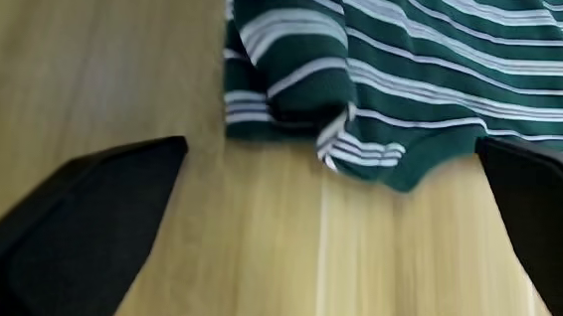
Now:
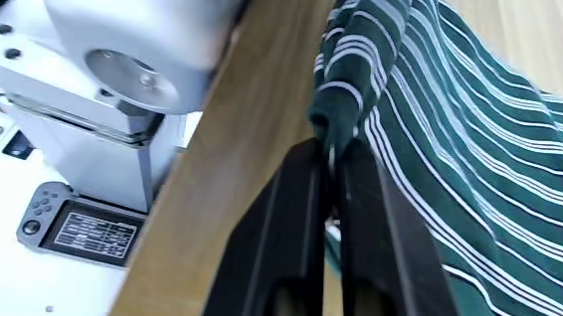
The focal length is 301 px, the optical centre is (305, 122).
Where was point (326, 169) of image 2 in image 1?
on the gripper
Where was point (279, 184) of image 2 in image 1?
on the gripper
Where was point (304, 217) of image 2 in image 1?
on the gripper
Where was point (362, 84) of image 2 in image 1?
on the gripper
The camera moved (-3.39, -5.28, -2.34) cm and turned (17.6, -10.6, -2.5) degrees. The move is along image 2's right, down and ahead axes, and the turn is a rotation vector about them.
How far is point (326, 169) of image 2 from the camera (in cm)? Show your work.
Same point in image 1: it moves with the camera, so can't triangulate
Depth: about 7.8 cm
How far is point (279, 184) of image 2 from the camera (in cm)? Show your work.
Same point in image 1: it moves with the camera, so can't triangulate
Depth: about 7.1 cm
